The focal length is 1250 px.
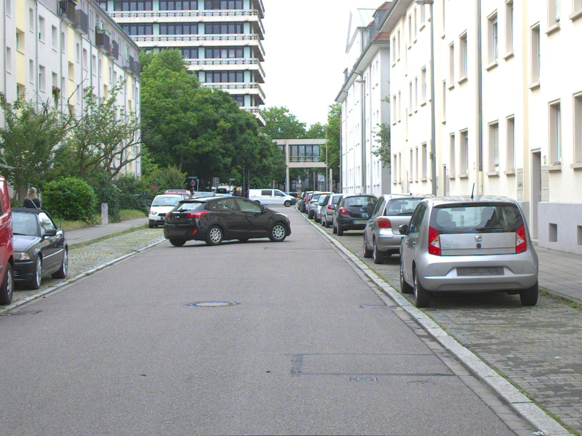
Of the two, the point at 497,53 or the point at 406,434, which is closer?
the point at 406,434

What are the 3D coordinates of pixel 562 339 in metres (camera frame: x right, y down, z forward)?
(2.83, 1.26, 12.97)

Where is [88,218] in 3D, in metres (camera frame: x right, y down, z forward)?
(-8.28, 0.03, 51.02)

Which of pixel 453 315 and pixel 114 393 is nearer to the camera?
pixel 114 393

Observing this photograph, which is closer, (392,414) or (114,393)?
(392,414)

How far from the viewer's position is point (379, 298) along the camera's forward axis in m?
18.0

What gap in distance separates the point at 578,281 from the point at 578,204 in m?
6.89

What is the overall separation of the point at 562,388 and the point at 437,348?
2884 mm

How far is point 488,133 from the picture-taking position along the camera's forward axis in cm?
3730

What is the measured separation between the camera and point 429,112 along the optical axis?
2063 inches

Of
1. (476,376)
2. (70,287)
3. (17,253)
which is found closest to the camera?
(476,376)

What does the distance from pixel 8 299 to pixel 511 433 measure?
11.8 meters

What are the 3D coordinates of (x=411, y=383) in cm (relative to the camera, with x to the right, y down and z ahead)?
(98, 134, 1016)

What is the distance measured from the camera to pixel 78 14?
75.9 metres

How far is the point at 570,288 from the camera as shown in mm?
18478

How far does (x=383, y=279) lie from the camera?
866 inches

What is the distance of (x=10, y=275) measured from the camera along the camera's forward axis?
58.4ft

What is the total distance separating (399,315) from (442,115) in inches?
1295

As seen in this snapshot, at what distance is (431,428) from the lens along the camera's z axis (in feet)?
26.8

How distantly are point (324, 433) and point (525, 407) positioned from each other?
1.73m

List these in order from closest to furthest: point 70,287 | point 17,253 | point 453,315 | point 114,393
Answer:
1. point 114,393
2. point 453,315
3. point 17,253
4. point 70,287

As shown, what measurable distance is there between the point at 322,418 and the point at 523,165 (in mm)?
25727

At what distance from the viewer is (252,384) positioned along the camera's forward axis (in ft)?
32.9
